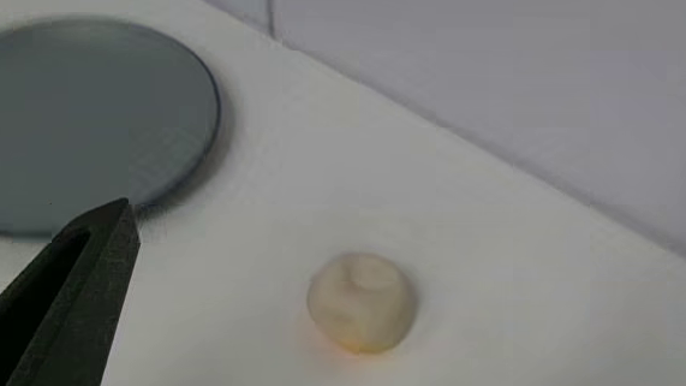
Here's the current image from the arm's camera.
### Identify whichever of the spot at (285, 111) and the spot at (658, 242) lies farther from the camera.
the spot at (285, 111)

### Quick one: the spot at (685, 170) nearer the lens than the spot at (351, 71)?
yes

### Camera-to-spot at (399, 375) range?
It's 45.6 cm away.

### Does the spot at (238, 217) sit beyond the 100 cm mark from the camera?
no

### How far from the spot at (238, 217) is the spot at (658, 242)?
I get 30.0 cm.

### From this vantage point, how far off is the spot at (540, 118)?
Somewhere near 56.3 cm.

